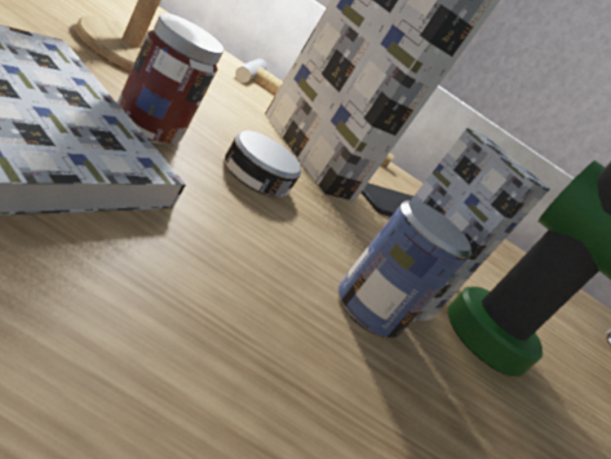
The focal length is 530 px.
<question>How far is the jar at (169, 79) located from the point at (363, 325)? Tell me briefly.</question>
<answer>About 29 cm apart.</answer>
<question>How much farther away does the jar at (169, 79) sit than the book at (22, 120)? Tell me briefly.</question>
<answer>Around 10 cm, I think.</answer>
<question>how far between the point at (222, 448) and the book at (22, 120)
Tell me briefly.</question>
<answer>~28 cm</answer>
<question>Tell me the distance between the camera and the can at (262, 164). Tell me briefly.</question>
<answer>The depth is 56 cm.</answer>
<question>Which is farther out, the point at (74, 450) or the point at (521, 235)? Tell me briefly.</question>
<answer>The more distant is the point at (521, 235).</answer>
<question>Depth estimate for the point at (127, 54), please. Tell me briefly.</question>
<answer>It's about 65 cm away.</answer>
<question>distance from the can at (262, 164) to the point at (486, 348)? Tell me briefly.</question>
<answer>Roughly 30 cm.</answer>
